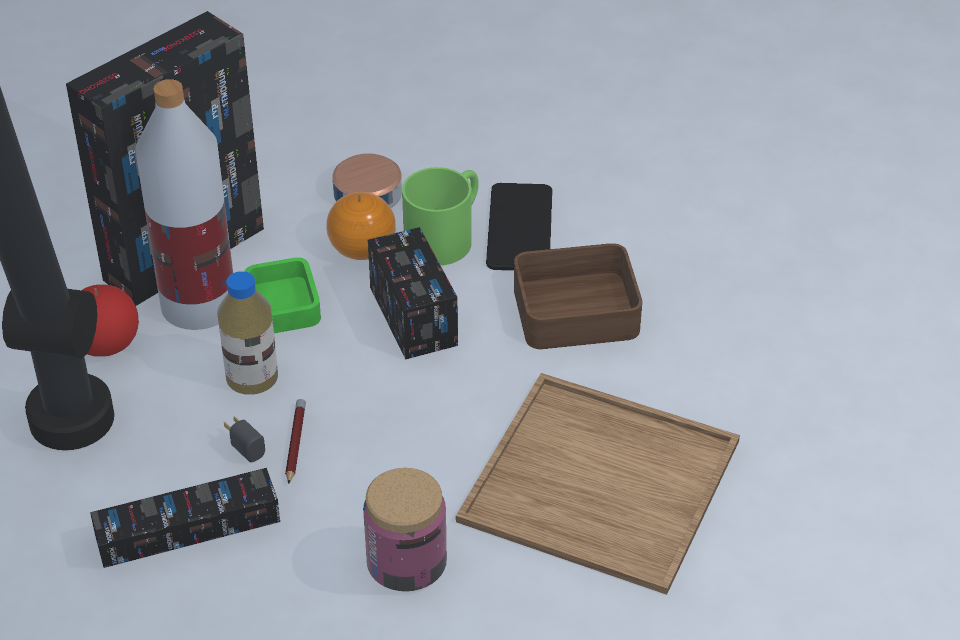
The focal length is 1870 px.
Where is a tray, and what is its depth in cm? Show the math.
Pixel: (600, 482)
Opposite edges: (498, 444), (703, 515)
Size in pixels = √((703 − 498)² + (515 − 444)²) = 217 px
Real size ≈ 23.3 cm
Depth = focal length × real size / size in pixels = 1870 × 23.3 / 217 = 200.8 cm
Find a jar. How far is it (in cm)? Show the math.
Pixel: (405, 529)
Opposite edges: (403, 468), (406, 590)
Size in pixels = √((406 − 403)² + (590 − 468)²) = 122 px
Real size ≈ 12.3 cm
Depth = focal length × real size / size in pixels = 1870 × 12.3 / 122 = 188.5 cm
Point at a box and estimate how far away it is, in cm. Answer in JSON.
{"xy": [122, 119], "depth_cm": 200.8}
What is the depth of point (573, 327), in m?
2.108
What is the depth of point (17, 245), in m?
1.800
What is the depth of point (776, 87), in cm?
248.5
